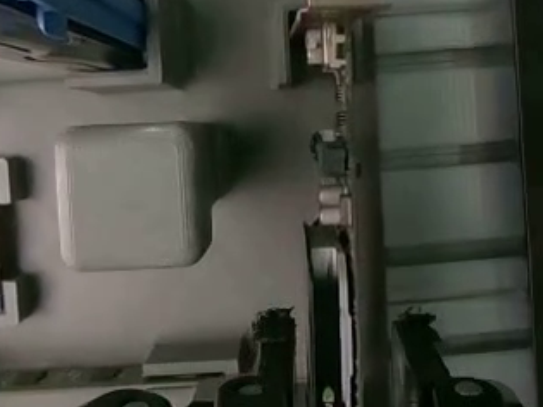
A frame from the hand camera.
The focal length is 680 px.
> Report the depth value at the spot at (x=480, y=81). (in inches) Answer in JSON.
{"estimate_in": 10.6}
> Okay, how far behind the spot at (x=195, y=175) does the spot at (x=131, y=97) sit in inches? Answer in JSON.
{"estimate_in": 5.3}
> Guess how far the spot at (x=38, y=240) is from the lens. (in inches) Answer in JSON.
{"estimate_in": 11.0}
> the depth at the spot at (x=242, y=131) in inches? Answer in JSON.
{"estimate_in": 10.7}
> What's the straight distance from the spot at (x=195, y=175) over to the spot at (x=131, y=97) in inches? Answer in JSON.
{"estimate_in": 5.8}
